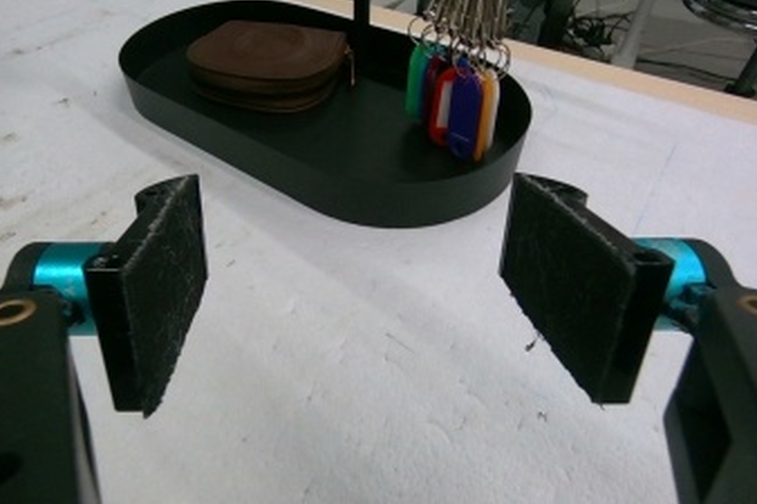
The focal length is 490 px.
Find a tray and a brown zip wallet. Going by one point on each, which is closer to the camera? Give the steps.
Tray: at (343, 155), depth: about 29.0 cm
Brown zip wallet: at (265, 63), depth: about 32.6 cm
Compare the depths: 29.0 < 32.6
Closer: tray
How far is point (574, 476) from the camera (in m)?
0.16
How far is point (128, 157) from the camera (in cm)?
30.4
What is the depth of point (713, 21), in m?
0.77
